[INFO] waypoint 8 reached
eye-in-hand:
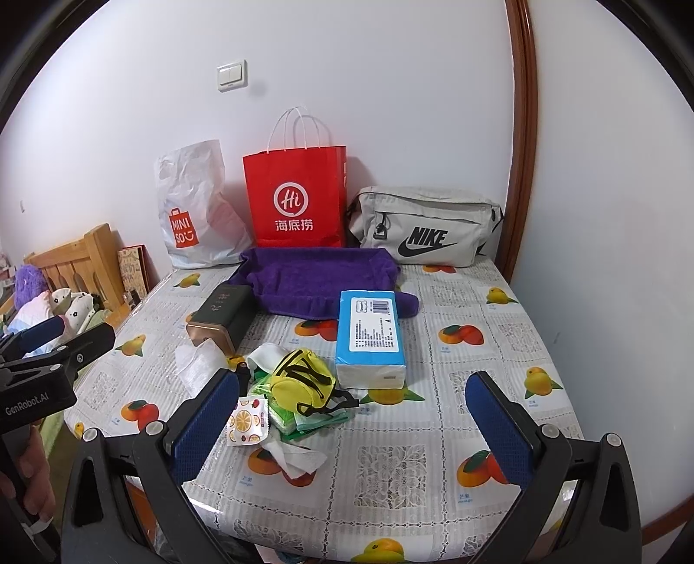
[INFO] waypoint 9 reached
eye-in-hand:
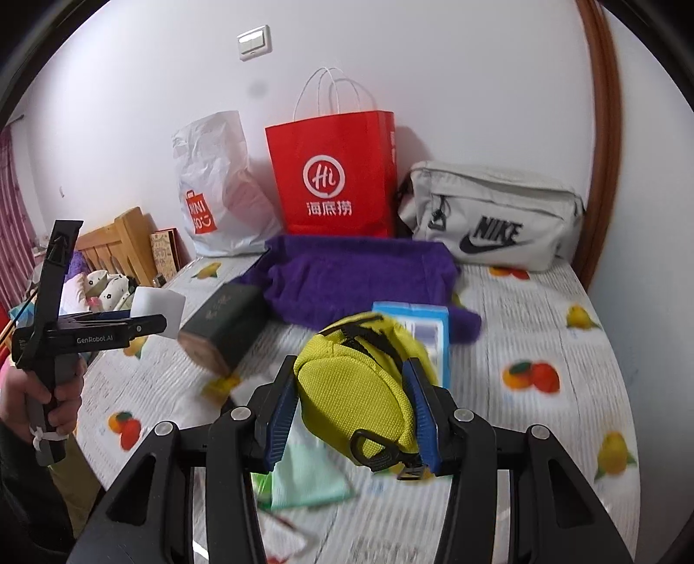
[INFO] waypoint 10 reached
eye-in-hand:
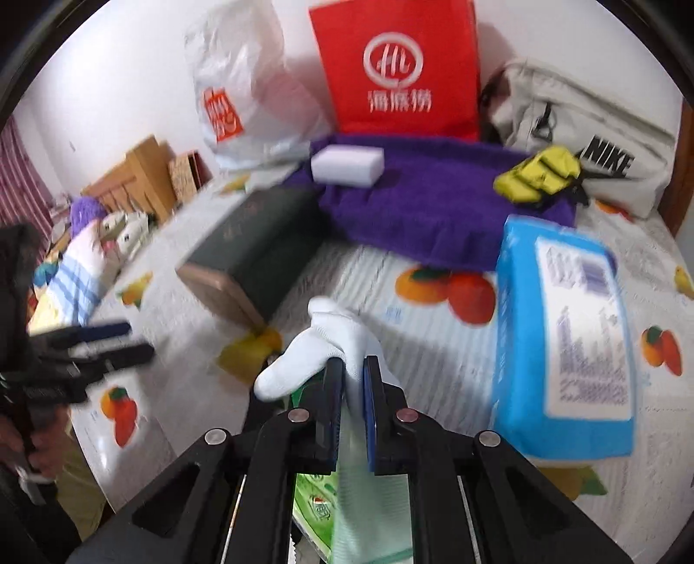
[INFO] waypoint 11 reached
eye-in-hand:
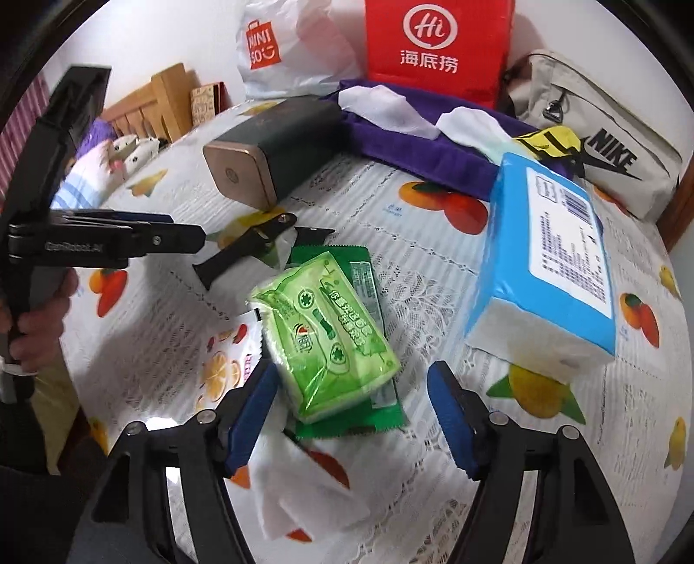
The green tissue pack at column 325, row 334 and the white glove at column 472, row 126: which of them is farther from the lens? white glove
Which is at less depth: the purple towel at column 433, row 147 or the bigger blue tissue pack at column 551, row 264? bigger blue tissue pack
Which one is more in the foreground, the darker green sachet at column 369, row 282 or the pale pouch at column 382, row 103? darker green sachet
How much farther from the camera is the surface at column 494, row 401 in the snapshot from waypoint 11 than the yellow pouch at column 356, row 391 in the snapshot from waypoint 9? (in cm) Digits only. 3.4
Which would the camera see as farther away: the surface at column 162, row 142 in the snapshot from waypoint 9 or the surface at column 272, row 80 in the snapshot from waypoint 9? surface at column 162, row 142 in the snapshot from waypoint 9
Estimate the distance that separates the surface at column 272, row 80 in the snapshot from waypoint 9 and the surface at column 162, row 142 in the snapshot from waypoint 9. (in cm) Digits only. 46.8
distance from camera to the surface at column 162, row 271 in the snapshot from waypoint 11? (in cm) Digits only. 18.8
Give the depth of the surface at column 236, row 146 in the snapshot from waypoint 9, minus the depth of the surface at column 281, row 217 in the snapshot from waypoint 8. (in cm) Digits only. -17.6
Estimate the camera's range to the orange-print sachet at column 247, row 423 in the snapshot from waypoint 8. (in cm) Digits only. 27.6
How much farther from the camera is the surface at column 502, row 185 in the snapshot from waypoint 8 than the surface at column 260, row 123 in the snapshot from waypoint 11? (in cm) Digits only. 45.3
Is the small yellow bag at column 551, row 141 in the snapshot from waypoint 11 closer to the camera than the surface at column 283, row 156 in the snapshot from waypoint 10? Yes.
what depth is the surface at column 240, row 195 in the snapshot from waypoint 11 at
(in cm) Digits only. 22.0
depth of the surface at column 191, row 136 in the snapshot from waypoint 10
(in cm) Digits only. 60.9
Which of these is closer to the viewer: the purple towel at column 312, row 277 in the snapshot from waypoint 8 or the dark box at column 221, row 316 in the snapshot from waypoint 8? dark box
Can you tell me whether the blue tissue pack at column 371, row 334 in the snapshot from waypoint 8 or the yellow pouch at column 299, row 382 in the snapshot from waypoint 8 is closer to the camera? yellow pouch
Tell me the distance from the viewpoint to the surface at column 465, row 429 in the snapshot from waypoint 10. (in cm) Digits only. 13.9
